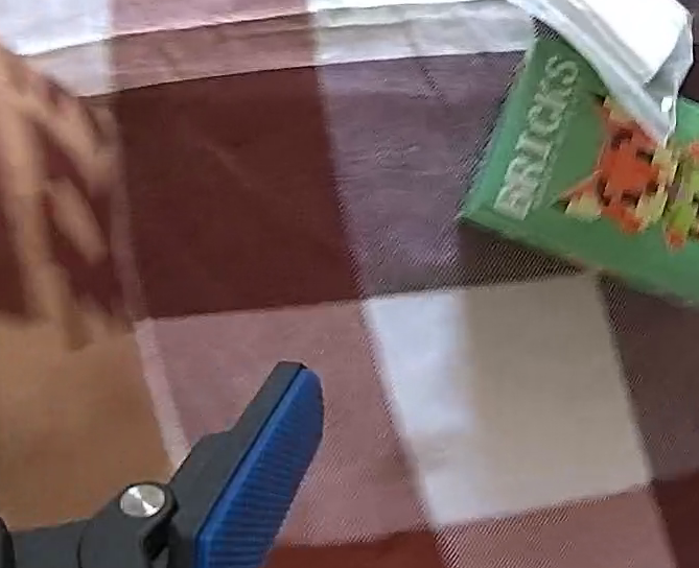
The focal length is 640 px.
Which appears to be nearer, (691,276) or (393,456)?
(691,276)

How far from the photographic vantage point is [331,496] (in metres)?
0.28

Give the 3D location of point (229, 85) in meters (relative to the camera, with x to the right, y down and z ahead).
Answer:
(-0.058, -0.088, 0.284)

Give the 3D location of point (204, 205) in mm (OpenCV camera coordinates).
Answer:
(-66, -33, 282)

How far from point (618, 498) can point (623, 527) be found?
0.02 meters

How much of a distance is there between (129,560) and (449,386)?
0.23 m

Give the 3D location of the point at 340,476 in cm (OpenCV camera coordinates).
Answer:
(-0.7, 8.7, 28.5)

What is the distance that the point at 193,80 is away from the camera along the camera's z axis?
0.28 meters

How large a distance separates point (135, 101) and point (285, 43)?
0.08 metres

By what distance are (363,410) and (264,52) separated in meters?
0.17

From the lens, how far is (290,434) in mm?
116

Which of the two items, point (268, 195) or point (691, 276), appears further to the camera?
point (268, 195)

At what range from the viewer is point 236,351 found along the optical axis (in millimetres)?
283

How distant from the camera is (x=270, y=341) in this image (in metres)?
0.28

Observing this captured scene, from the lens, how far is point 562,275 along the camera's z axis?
0.29m

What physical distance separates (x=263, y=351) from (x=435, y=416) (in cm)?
8.2

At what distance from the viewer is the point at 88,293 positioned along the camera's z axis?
0.841ft

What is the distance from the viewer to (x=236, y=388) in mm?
282

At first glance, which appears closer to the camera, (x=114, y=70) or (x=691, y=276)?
(x=691, y=276)

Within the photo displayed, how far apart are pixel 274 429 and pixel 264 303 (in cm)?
17.7

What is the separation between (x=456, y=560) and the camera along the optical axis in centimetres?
28.9
